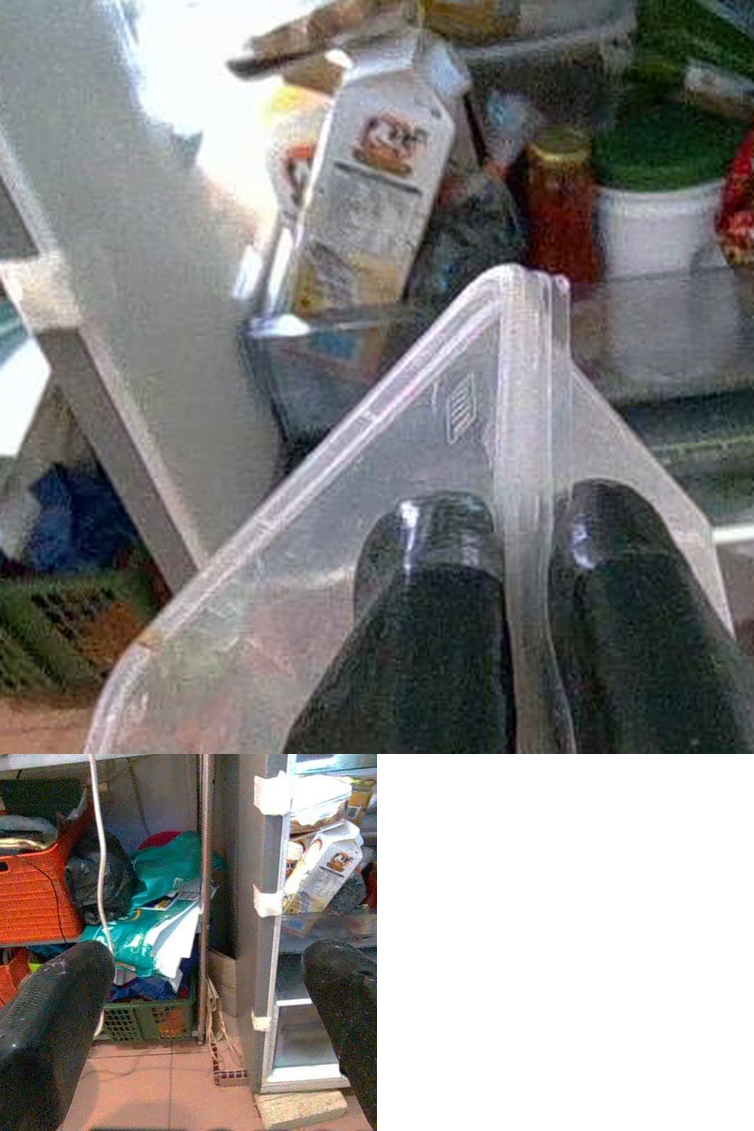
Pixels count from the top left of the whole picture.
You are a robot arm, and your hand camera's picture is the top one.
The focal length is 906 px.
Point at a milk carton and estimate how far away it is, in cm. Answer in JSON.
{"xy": [363, 181], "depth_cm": 51.6}
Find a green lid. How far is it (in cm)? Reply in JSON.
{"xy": [658, 149], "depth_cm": 53.0}
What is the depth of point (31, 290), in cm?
40.0
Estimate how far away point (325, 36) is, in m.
0.497
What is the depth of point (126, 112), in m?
0.453
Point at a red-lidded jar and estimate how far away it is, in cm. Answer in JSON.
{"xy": [564, 198], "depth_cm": 53.0}
